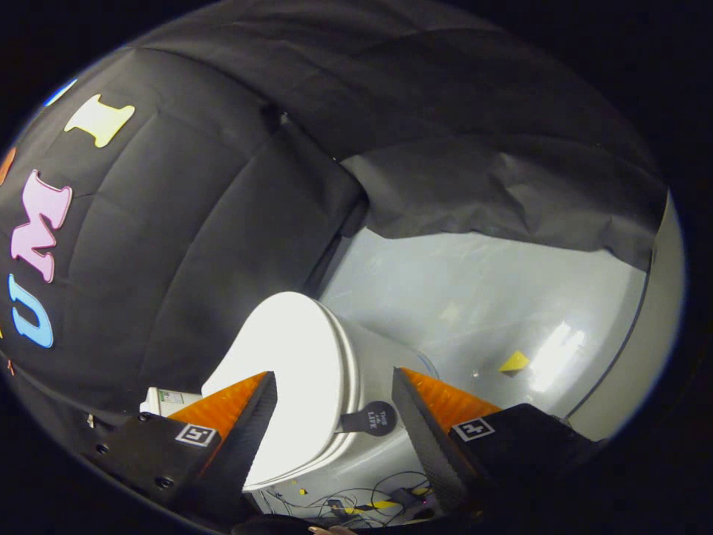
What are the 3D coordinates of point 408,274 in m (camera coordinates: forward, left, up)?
(0.838, -0.184, -0.028)

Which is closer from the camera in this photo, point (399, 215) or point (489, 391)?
point (489, 391)

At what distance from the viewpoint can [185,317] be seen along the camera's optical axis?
28.49 inches

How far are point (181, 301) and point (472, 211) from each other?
1.081 m

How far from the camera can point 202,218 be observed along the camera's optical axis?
2.149ft

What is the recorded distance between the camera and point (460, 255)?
73.3 centimetres

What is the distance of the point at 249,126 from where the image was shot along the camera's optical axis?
619 mm

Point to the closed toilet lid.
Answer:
(291,371)

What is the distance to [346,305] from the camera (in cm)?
94.1

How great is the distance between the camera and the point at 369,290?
36.03 inches

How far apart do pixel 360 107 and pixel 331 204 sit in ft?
1.764

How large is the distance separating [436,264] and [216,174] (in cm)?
81.1

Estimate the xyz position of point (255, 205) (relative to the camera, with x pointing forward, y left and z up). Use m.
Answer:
(0.776, 0.358, 0.258)

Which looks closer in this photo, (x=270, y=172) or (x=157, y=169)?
(x=157, y=169)

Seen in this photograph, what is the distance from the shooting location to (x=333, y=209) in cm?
102.8

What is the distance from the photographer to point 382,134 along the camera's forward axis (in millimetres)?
628

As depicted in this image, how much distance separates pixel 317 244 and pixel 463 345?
75.3cm

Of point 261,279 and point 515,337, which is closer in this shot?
point 515,337
